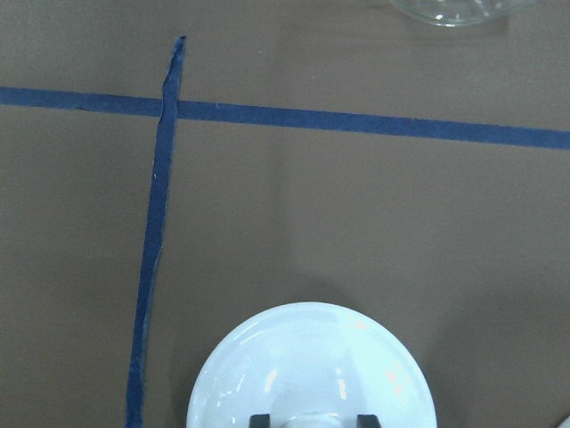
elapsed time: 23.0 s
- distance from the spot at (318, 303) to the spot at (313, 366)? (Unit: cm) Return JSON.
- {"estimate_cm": 2.9}
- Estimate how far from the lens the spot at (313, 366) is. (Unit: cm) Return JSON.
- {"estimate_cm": 19.4}
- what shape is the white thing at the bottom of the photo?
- it looks round.
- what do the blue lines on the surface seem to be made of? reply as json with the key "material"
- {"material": "tape"}
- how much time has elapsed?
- 23.0 s
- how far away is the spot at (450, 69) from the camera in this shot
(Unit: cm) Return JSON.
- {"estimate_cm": 21.8}
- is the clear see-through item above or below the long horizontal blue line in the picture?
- the clear item is above the horizontal blue line.
